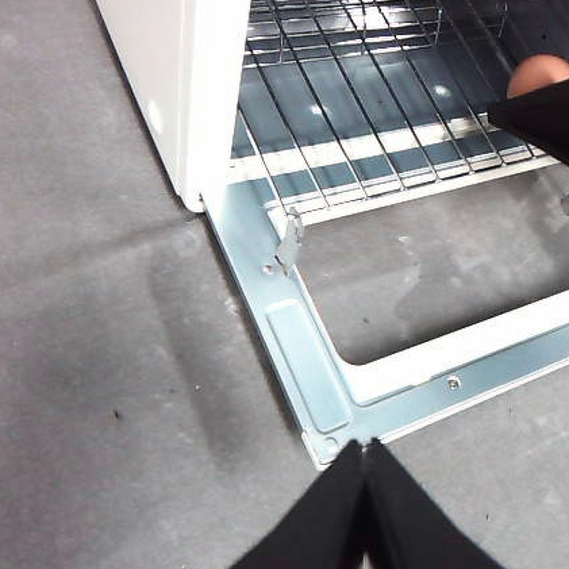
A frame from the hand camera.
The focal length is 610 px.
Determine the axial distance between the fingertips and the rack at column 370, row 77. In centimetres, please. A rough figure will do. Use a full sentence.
In the gripper's forward direction, the gap from the tips to the rack at column 370, row 77 measures 37 cm.
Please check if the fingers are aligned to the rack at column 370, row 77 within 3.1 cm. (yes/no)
No
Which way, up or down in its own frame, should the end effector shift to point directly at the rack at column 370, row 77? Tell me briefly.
Shift up.
